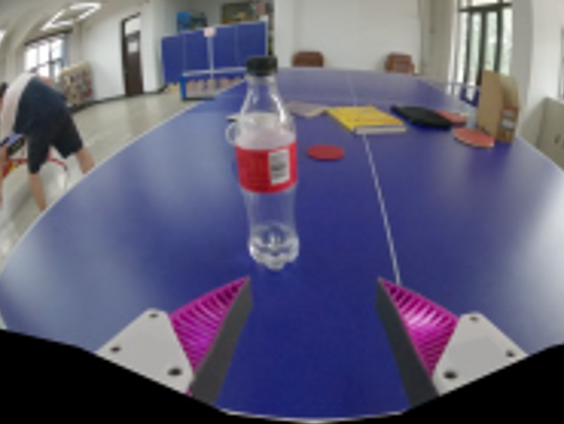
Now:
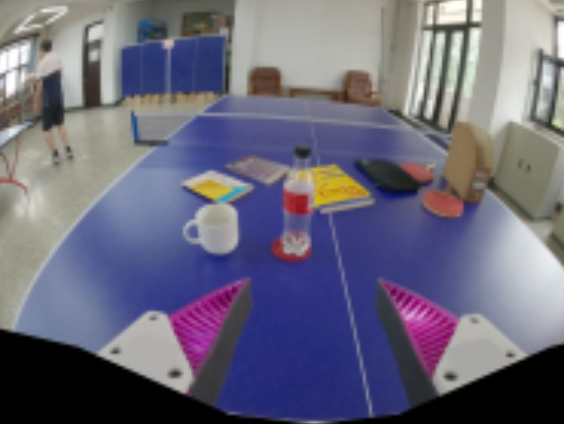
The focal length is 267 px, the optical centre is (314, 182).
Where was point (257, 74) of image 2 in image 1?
[300, 58]
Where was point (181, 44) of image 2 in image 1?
[221, 31]
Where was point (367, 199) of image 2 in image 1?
[400, 127]
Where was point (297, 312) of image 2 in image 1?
[326, 190]
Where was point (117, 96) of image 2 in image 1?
[160, 83]
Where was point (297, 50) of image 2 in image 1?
[338, 34]
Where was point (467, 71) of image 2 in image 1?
[504, 51]
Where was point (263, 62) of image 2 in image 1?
[306, 46]
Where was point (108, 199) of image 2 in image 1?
[155, 132]
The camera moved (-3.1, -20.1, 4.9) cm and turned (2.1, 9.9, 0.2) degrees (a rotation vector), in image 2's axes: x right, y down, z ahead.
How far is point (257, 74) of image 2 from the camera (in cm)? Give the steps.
Match in image 1: (300, 58)
Lens distortion: too large to triangulate
Estimated depth ≈ 551.4 cm
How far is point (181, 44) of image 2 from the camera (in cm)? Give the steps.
Match in image 1: (221, 31)
Lens distortion: too large to triangulate
Estimated depth ≈ 510.7 cm
